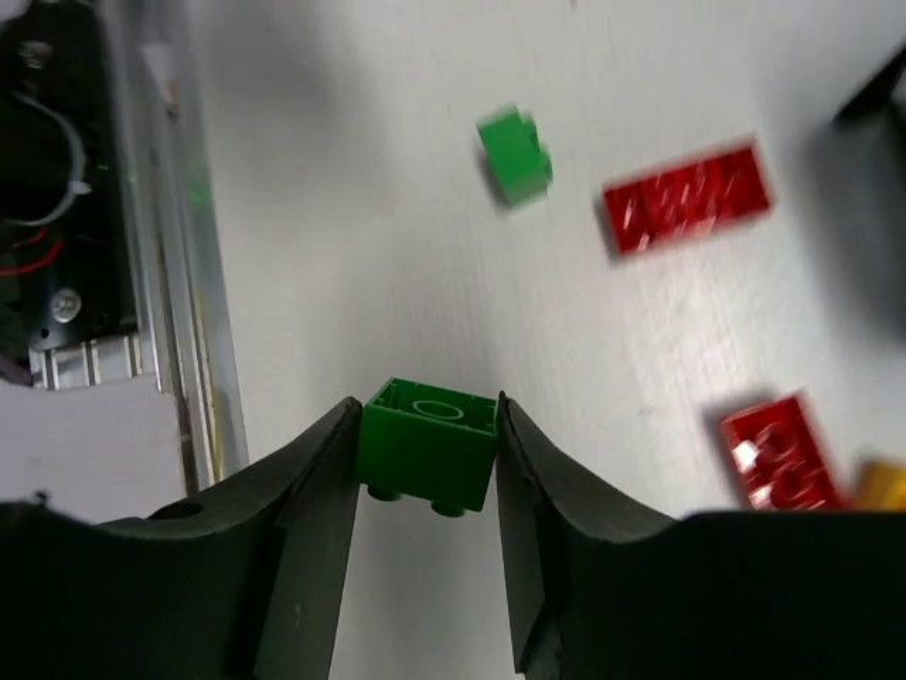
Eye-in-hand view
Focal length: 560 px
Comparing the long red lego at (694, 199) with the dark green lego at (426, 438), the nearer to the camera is the dark green lego.
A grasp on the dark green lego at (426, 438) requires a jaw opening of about 3.1 cm.
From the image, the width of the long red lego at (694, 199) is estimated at 3.1 cm.
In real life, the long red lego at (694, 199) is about 6.1 cm long.
